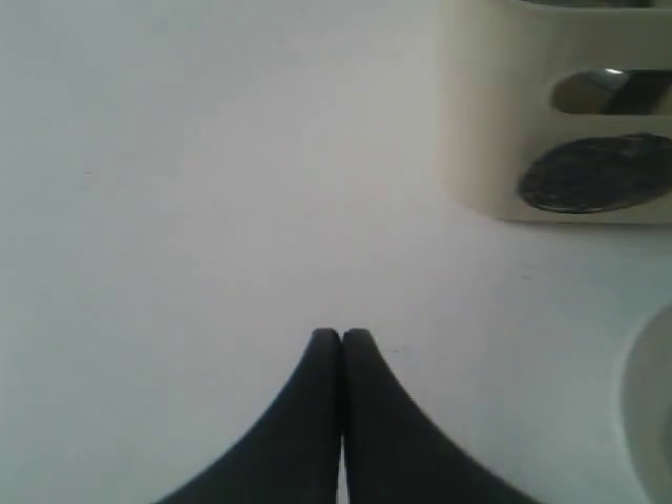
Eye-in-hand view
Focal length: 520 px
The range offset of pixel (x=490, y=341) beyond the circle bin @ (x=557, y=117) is 1.9 inches.
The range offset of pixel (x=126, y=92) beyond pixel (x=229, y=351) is 4.8 inches.
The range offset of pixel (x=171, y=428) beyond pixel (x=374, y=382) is 6.2 inches.
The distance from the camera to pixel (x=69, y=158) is 14.1 inches.
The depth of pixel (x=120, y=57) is 16.2 inches.
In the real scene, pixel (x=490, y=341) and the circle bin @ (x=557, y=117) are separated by 4.3 inches, point to point.
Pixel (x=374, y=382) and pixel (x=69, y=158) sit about 13.3 inches from each other.
